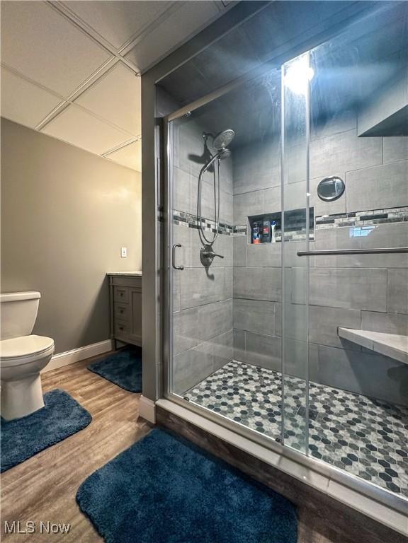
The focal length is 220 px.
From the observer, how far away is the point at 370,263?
159cm

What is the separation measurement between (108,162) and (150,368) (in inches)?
90.1

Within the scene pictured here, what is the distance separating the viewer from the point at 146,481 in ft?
3.41

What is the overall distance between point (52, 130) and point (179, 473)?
108 inches

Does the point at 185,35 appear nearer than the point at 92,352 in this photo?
Yes

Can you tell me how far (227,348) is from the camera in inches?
85.8

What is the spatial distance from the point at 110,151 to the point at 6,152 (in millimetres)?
878

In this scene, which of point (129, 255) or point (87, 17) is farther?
point (129, 255)

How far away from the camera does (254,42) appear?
1205mm

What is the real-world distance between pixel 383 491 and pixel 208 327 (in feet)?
4.34

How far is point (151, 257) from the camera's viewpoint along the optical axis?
1.46 m

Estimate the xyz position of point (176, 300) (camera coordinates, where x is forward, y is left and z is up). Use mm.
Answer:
(1586, 198, -203)

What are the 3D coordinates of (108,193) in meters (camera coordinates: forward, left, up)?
(2.56, 1.09, 0.89)

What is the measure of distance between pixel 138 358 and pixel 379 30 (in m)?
2.98

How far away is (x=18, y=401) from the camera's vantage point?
1.46 m

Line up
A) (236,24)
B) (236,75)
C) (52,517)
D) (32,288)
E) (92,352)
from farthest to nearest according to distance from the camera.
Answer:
1. (92,352)
2. (32,288)
3. (236,75)
4. (236,24)
5. (52,517)

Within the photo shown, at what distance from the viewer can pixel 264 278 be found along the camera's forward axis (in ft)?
6.89

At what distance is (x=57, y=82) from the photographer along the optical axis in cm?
154

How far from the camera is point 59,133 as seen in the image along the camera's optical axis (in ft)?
6.82

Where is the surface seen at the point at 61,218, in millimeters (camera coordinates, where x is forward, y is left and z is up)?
(2195, 1396, 516)

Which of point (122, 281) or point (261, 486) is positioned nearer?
point (261, 486)

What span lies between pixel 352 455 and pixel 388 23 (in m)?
2.18

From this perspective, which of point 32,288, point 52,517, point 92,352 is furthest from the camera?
point 92,352
